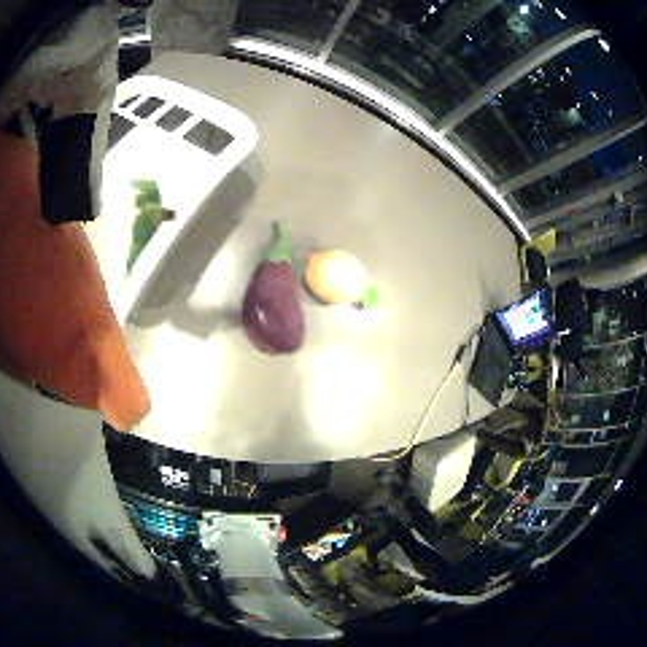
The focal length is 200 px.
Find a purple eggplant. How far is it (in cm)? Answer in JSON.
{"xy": [273, 324], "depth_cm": 24.8}
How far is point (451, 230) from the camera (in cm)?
58.8
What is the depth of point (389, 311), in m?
0.424
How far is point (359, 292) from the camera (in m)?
0.328
